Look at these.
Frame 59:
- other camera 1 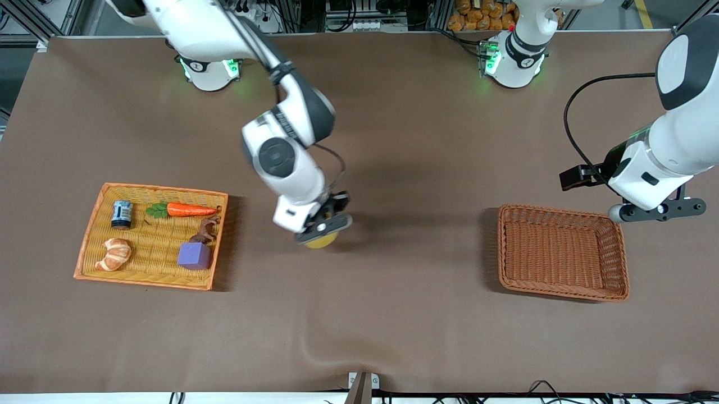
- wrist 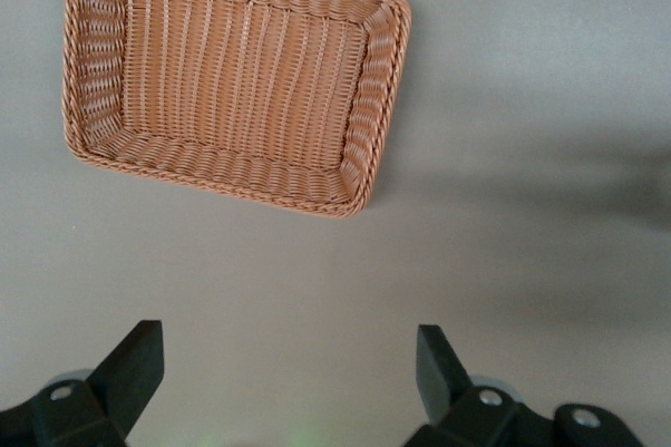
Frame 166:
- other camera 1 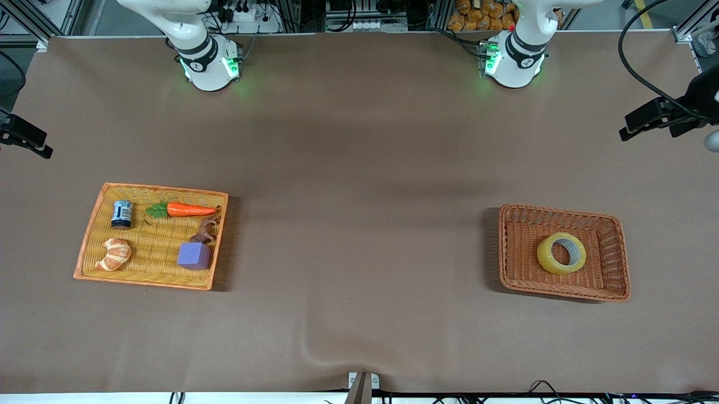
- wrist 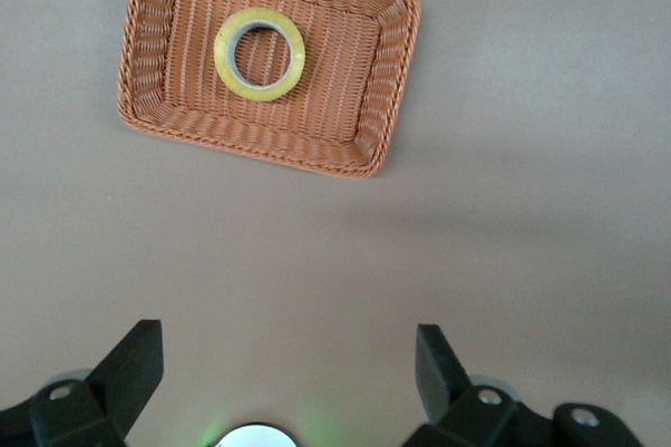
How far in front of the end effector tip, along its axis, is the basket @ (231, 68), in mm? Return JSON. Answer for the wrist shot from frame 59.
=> {"result_mm": 351}
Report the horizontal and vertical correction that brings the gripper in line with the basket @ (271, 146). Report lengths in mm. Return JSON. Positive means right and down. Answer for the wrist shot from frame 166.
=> {"right_mm": -52, "down_mm": -76}
